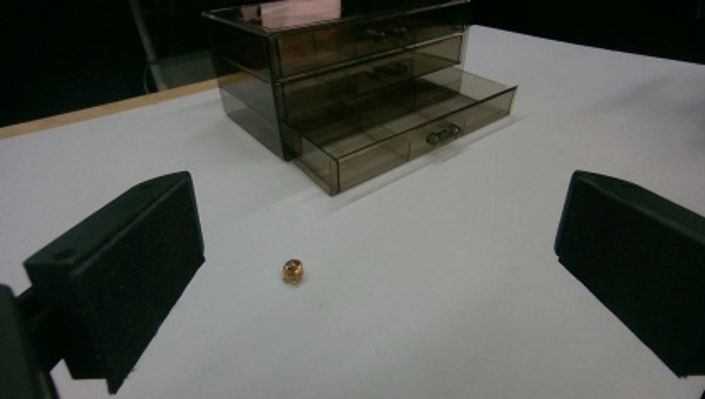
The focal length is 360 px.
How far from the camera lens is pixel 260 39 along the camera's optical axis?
26.3 centimetres

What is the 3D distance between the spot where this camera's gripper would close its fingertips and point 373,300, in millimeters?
100

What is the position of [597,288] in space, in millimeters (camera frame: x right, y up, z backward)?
(55, -20, -80)

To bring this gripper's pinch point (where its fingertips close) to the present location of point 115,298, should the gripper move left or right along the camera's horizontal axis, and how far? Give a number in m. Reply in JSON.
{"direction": "left", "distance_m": 0.049}

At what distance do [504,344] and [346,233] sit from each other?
11.4 centimetres

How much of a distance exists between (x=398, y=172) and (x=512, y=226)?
100mm

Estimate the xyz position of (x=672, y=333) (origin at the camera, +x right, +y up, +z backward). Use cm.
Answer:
(5.8, -2.4, -6.5)

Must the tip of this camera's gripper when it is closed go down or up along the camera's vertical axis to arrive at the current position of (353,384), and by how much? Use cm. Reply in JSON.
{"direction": "down", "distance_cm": 8.0}

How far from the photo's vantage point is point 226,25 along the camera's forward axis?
30.3 centimetres

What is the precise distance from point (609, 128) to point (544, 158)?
3.93 inches

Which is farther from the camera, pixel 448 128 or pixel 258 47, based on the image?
pixel 448 128

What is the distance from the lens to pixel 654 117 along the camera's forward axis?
36.4cm

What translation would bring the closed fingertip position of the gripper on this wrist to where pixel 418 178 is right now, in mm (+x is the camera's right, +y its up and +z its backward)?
(43, 19, -180)

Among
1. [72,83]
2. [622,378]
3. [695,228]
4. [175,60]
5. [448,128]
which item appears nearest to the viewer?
[695,228]

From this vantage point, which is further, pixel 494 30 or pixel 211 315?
pixel 494 30

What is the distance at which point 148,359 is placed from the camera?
0.566 ft

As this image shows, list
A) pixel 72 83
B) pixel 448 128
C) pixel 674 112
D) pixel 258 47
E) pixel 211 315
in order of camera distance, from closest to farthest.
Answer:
pixel 211 315
pixel 258 47
pixel 448 128
pixel 674 112
pixel 72 83

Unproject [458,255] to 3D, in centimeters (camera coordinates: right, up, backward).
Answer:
(6.5, -3.4, -22.2)

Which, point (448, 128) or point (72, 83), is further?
point (72, 83)

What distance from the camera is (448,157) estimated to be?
31.6 centimetres

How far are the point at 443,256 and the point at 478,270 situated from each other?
2.1 centimetres

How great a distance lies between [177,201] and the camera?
0.078m

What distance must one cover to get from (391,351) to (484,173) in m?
0.178

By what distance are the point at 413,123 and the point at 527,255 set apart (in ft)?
0.610

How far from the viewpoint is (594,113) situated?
377 millimetres

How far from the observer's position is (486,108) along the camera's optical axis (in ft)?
1.130

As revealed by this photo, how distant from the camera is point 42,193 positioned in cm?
28.9
